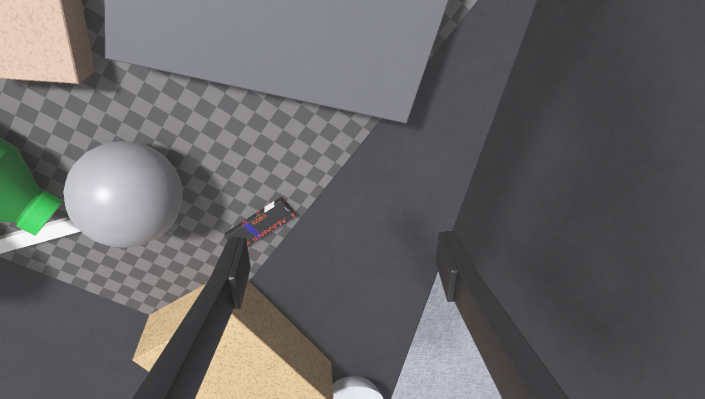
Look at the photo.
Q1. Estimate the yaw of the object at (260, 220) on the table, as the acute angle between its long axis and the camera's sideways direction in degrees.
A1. 34

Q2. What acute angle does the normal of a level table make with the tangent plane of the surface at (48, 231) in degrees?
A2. 89

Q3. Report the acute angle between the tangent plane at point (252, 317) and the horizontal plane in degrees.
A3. 90

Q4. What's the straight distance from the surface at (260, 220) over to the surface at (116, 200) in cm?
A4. 11.6

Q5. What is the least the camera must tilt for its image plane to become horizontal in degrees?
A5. 33

